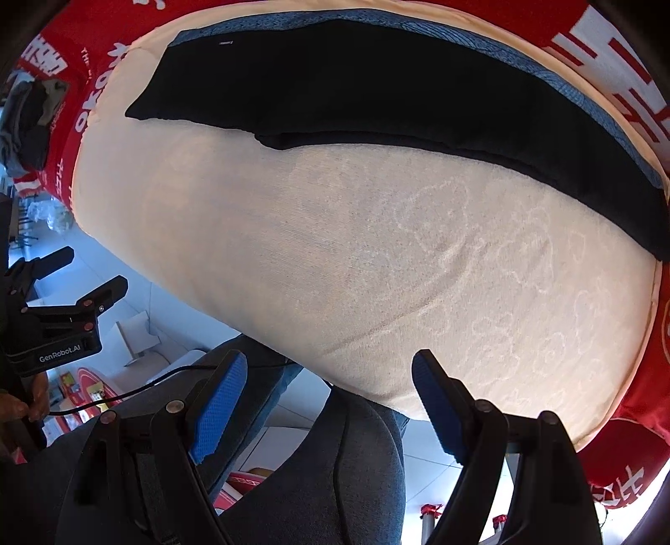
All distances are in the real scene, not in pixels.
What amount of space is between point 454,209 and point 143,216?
1.291ft

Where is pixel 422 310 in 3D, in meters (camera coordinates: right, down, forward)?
(0.084, 0.024, 0.220)

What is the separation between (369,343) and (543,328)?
18.3 centimetres

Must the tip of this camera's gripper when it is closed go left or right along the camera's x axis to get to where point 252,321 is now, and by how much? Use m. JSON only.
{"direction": "left", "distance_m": 0.087}

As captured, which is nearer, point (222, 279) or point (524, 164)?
point (524, 164)

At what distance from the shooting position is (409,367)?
23.9 cm

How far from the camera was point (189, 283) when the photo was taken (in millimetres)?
293

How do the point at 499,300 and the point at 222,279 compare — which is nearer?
the point at 499,300

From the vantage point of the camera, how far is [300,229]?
0.238m

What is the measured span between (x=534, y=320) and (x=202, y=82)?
18.05 inches

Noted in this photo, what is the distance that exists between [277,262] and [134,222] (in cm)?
26.4

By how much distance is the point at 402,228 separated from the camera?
8.37 inches

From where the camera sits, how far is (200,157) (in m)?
0.254

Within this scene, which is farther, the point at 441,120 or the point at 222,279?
the point at 222,279

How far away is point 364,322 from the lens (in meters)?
0.240

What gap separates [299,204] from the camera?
0.234 meters

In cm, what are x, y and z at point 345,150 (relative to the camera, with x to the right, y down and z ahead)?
(1.5, -12.1, 21.3)

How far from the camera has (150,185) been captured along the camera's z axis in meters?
0.284

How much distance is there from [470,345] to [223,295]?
269 mm

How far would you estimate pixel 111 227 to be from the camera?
0.327 meters

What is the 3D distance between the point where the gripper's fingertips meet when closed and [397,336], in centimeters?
12.2

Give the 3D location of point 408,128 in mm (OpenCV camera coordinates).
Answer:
(68, -132, 184)

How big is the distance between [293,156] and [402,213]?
0.384 ft

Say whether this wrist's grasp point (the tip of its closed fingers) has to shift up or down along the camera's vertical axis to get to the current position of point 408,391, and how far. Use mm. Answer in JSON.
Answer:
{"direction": "down", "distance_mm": 78}

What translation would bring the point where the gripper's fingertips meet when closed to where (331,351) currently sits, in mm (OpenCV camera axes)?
(2, 34, 130)
